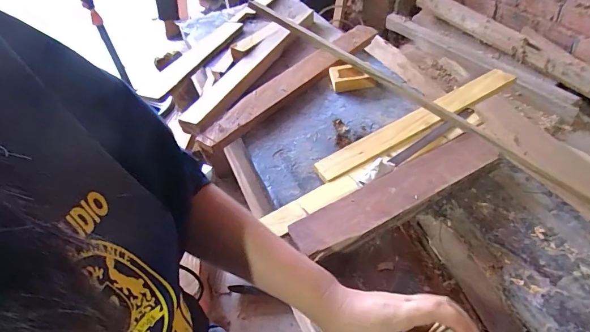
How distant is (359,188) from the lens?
574 millimetres

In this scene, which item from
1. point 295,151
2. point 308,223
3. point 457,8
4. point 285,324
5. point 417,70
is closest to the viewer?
point 308,223

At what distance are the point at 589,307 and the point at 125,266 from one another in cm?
51.7

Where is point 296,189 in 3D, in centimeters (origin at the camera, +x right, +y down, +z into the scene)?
(0.3, 4.0, 61.8)

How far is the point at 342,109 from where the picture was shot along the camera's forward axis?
0.778 m

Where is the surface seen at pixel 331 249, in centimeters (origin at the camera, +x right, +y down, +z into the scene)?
(5.0, 11.5, 50.0)

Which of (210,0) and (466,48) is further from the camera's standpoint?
(210,0)

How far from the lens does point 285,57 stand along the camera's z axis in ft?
3.052

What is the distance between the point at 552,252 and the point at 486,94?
357 millimetres

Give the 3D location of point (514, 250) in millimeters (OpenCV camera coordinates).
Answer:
(305, 117, 504)

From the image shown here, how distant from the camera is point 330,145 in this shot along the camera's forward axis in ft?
2.291

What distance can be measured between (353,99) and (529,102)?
26.14 inches

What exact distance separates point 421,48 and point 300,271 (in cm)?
126.4

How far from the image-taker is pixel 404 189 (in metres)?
0.554

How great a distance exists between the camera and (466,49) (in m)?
1.334

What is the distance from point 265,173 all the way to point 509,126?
0.749 m

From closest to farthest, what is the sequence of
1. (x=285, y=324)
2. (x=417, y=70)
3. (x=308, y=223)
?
(x=308, y=223) → (x=285, y=324) → (x=417, y=70)

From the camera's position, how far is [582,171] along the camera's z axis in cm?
85.5

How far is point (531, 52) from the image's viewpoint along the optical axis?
4.160 ft

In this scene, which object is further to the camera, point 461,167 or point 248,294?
point 248,294

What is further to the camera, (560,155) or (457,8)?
(457,8)

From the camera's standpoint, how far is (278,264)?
1.294 feet

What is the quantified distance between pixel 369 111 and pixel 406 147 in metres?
0.142
